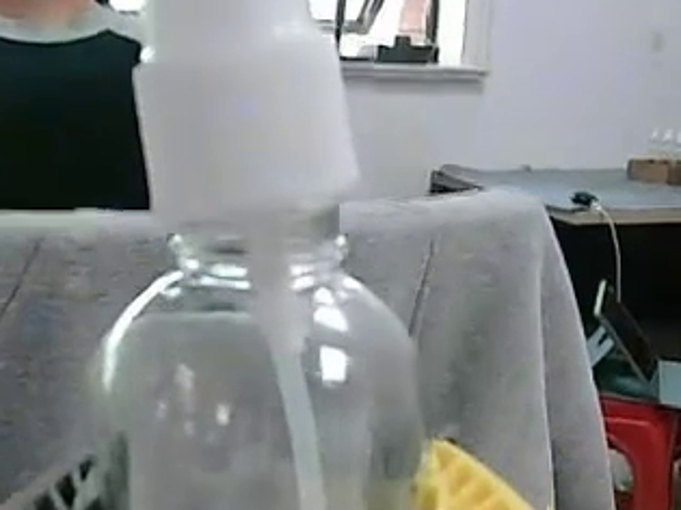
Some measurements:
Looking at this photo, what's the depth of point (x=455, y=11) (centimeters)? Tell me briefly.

From the viewpoint of this photo, point (x=455, y=11) is 240 centimetres away.

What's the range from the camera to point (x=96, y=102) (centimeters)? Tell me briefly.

Relative to the camera, point (x=96, y=102) sits at a depth of 77 centimetres.

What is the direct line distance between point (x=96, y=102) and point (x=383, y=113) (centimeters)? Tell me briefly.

The straight-line distance between point (x=96, y=102) and point (x=383, y=113) is 167 centimetres.

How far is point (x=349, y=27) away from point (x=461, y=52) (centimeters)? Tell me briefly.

In the real scene, point (x=349, y=27) and point (x=461, y=52) are separated by 29 centimetres, point to point.

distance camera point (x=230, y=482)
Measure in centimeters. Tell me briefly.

The range from the camera to point (x=230, y=482) is 10 centimetres.

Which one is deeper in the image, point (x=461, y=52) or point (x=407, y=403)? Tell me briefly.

Of point (x=407, y=403) and point (x=461, y=52), the more remote from the camera is point (x=461, y=52).

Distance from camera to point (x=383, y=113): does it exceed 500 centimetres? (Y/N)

N

